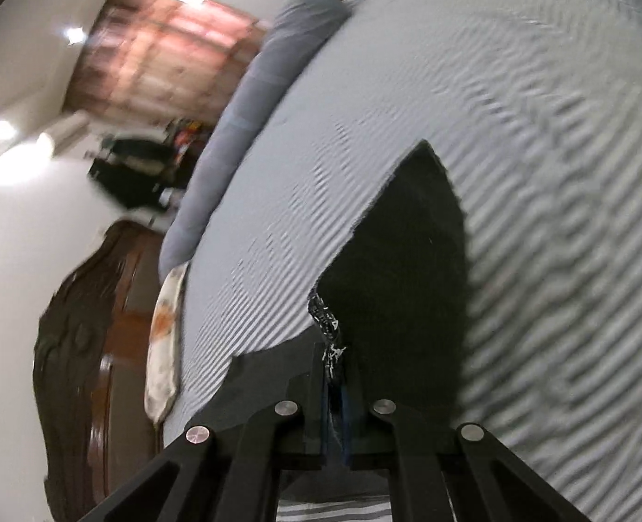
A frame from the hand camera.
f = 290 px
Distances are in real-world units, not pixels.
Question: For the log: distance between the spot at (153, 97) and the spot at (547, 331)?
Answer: Looks like 3566 mm.

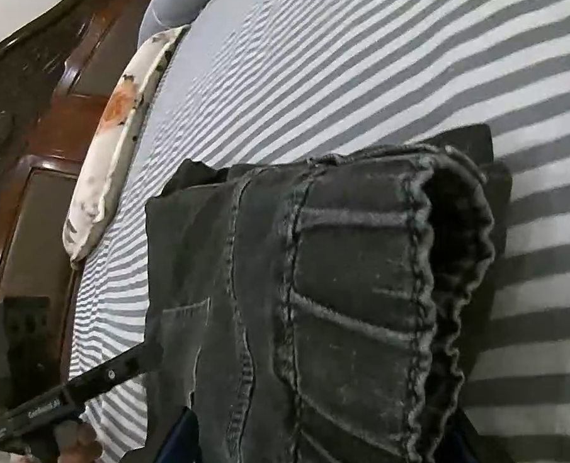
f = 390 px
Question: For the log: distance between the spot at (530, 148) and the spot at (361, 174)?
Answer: Looks like 59 mm.

